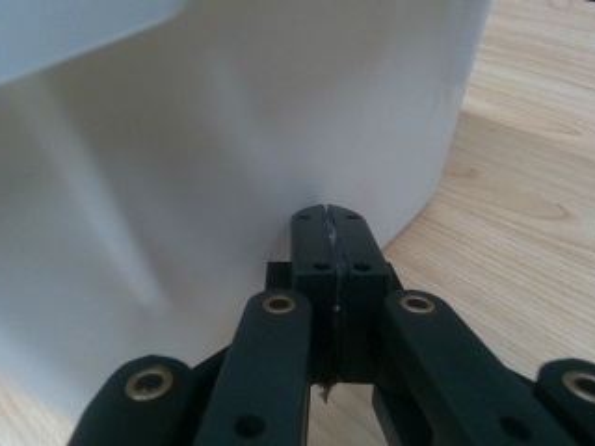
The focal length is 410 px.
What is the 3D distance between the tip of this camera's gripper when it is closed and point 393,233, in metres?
0.068

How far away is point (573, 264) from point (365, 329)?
0.122 metres

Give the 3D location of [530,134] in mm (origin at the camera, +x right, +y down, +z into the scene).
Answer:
(123, -47, 216)

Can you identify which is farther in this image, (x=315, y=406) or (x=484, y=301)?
(x=484, y=301)

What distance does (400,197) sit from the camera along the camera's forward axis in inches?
6.37

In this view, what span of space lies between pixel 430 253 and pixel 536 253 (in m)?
0.041

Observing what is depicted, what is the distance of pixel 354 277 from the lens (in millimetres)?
77

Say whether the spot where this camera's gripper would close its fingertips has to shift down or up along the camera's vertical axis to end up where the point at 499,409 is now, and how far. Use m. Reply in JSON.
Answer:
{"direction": "down", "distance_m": 0.016}

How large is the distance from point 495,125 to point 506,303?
4.58 inches

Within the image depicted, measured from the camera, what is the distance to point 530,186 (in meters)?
0.189

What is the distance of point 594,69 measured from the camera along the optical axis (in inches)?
10.14

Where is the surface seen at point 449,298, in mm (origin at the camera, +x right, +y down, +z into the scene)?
(56, 28, 151)

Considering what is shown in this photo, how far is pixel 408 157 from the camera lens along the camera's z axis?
0.144 meters

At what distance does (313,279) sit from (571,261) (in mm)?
132

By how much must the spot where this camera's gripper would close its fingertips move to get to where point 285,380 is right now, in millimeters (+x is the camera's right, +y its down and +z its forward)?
(-7, 15, -58)

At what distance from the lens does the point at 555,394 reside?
0.180 ft

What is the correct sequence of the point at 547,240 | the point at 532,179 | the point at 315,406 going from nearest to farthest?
1. the point at 315,406
2. the point at 547,240
3. the point at 532,179

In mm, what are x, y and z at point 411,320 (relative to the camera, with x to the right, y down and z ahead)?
(19, 16, 68)

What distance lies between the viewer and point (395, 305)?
7.2 cm

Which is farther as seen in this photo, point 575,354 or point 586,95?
point 586,95

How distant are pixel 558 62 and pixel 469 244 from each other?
18.0 cm

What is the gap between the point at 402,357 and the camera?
0.064m

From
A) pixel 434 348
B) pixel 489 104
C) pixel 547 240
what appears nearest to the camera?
pixel 434 348

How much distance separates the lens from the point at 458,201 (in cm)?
18.5

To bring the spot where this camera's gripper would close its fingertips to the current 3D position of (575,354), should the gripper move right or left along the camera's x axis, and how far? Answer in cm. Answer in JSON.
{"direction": "right", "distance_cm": 8.6}
